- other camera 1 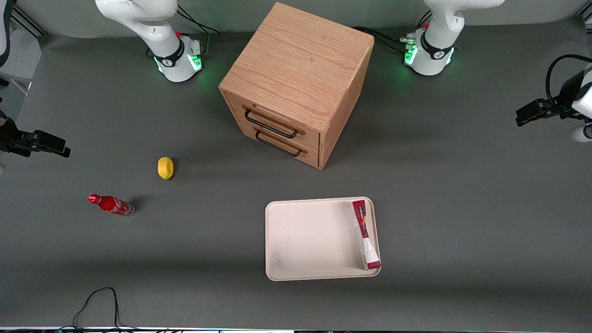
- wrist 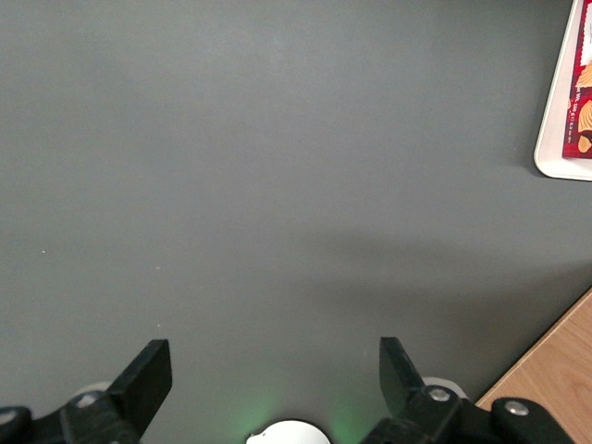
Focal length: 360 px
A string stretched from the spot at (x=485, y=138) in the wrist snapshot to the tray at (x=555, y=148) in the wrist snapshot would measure 0.099 m.
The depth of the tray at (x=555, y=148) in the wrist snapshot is 0.513 m.
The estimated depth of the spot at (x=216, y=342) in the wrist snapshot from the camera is 0.650 m.
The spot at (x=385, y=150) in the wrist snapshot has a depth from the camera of 0.537 m.
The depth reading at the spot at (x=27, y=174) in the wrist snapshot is 0.595 m.
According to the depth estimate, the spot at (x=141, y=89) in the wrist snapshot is 0.543 m from the camera.
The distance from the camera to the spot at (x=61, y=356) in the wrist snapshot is 0.688 m.
